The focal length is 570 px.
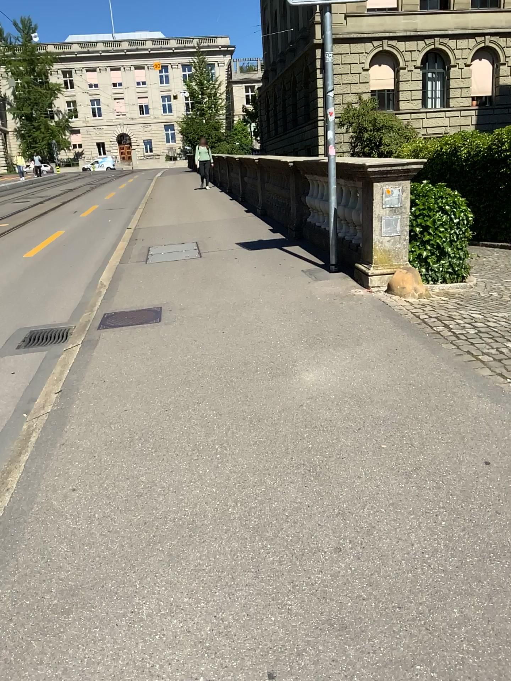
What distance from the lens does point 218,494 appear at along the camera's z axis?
7.45 ft

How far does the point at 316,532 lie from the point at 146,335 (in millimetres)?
2620

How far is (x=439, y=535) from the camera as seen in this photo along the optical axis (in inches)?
76.2

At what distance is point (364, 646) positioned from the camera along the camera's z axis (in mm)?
1541

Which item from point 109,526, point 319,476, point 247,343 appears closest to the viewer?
point 109,526

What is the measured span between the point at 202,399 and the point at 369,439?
100cm

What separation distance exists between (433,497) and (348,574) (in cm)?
53

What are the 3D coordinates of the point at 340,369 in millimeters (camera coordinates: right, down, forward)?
(500, 186, 3375)

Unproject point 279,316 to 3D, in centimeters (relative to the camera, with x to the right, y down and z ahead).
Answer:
(18, -18, 456)

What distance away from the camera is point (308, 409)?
2900mm

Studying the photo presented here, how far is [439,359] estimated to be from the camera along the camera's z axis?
341 centimetres

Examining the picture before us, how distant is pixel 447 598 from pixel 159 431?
62.5 inches

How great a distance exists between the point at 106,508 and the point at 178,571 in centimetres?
51

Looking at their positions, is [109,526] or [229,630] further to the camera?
[109,526]

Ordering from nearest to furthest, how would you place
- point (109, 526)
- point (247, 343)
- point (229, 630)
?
point (229, 630)
point (109, 526)
point (247, 343)

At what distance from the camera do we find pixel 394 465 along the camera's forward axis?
236cm

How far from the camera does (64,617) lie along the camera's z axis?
1.74 m

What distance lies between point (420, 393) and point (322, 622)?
1598 millimetres

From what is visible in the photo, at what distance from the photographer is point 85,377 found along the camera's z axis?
3.60m

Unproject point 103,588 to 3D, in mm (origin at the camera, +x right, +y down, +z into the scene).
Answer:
(-495, 808, 1837)

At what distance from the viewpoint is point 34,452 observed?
8.97ft

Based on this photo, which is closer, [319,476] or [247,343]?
[319,476]

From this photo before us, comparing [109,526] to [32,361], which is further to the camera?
[32,361]
